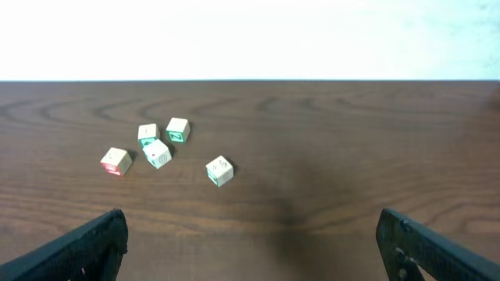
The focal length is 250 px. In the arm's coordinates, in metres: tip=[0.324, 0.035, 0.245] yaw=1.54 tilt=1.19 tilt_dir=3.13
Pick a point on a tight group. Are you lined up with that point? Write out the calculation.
Tight group: pixel (158, 144)
Going straight down, the gripper lands: below the image
Offset right in the image ≈ -0.155 m
Offset up in the image ≈ 0.236 m
Image right, in the arm's axes = (cos(yaw), sin(yaw)) = (cos(1.54), sin(1.54)) = (0.031, 1.000)
Image up, in the arm's axes = (-sin(yaw), cos(yaw)) = (-1.000, 0.031)
Move = offset right · image right + offset up · image up = -0.155 · (0.031, 1.000) + 0.236 · (-1.000, 0.031) = (-0.241, -0.148) m
Target = tip + move = (0.324, 0.035) + (-0.241, -0.148) = (0.083, -0.113) m
Distance to move = √((-0.241)² + (-0.148)²) = 0.283 m
Lined up (within 0.02 m)? 0.283 ≥ 0.02, so no
